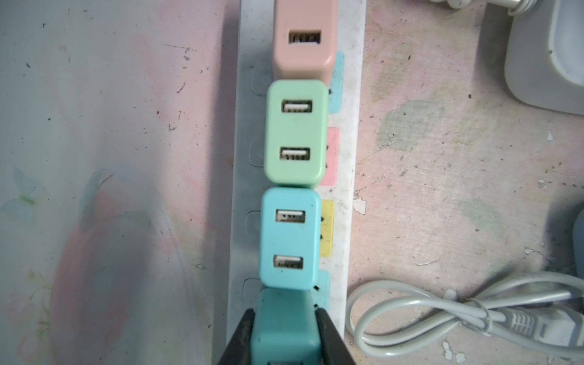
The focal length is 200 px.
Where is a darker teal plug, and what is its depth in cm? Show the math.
Pixel: (283, 334)
Edge pixels: (252, 326), (317, 326)
Size in the image = 317 - 252 = 65 px
Real size: about 2.5 cm
Distance from the camera = focal length * real size / size in the image = 200 * 2.5 / 65 = 7.7 cm
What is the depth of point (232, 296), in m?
0.135
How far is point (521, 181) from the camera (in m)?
0.147
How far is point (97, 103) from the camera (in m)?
0.170
